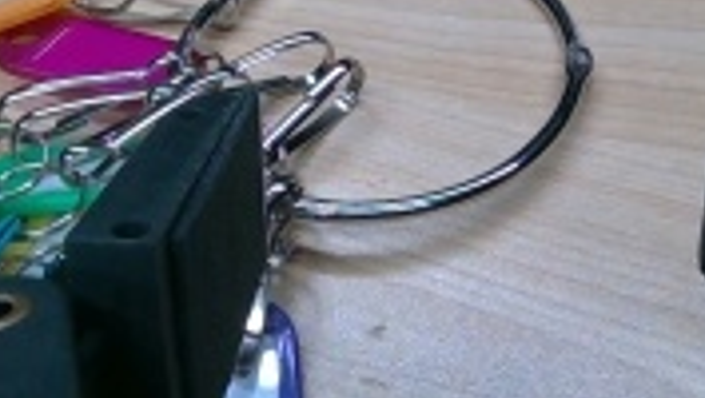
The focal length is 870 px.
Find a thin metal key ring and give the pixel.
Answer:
(412,73)

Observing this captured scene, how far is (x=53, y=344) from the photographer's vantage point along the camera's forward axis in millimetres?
67

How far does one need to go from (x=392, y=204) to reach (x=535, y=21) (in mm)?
61

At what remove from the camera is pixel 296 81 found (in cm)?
17.9

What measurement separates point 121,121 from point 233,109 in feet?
0.259

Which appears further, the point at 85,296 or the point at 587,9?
the point at 587,9

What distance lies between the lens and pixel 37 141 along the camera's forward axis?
16.8 cm

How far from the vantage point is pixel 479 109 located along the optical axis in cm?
17.1

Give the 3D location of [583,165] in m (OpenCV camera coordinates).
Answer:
(0.043, -0.006, 0.159)

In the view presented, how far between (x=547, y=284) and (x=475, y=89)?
0.156 ft

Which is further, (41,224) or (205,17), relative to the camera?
(205,17)

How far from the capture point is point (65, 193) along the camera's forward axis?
16.0 cm

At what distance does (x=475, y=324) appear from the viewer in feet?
0.466

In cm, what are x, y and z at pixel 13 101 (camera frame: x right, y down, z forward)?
(-6.5, -1.9, 17.1)

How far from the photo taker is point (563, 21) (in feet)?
0.590

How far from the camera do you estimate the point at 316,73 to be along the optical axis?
179 mm

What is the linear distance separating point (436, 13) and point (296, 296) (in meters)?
0.076

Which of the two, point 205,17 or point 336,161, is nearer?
point 336,161
